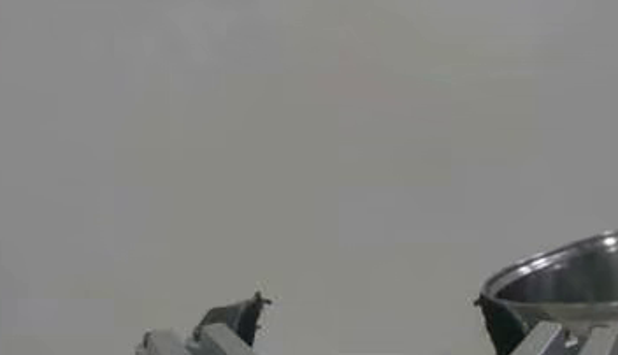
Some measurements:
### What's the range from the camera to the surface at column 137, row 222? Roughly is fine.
About 634 mm

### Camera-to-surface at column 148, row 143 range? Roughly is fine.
About 629 mm

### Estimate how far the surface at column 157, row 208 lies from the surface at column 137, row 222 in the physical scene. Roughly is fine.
About 25 mm

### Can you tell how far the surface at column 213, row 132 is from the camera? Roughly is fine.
About 633 mm

